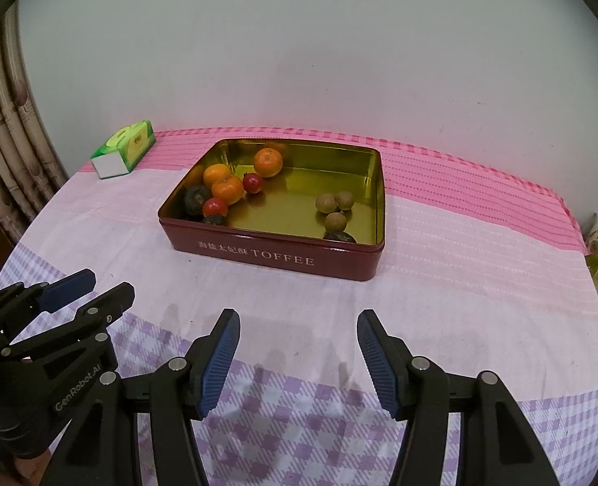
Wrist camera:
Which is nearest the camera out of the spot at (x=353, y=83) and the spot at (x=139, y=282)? the spot at (x=139, y=282)
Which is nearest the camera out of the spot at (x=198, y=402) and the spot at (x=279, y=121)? the spot at (x=198, y=402)
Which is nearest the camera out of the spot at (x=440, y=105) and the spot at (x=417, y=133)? the spot at (x=440, y=105)
